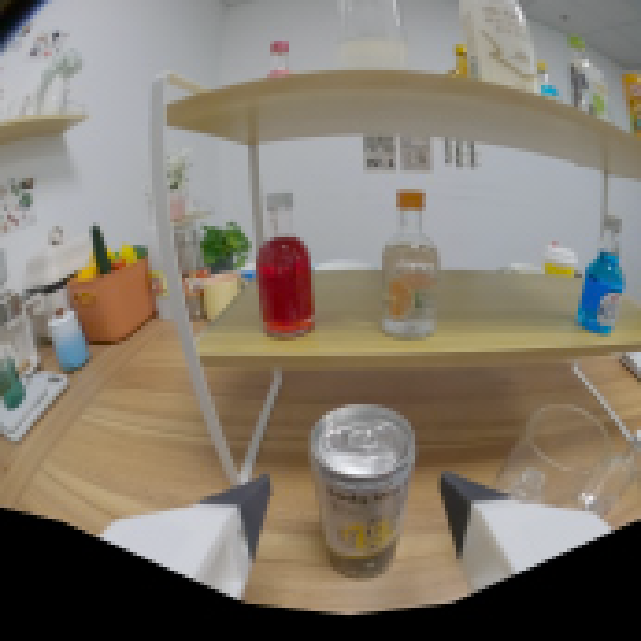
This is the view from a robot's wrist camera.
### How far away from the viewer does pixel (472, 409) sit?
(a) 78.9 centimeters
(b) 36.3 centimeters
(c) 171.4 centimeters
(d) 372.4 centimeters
b

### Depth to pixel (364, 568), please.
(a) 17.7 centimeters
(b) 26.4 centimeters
a

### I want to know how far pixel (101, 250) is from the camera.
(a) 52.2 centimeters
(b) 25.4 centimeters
a

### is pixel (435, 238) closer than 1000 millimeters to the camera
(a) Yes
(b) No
b

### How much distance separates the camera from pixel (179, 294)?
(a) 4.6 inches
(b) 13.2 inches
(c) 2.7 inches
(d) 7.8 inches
d

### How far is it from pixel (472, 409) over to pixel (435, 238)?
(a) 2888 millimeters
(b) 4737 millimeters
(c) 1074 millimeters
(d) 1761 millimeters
d

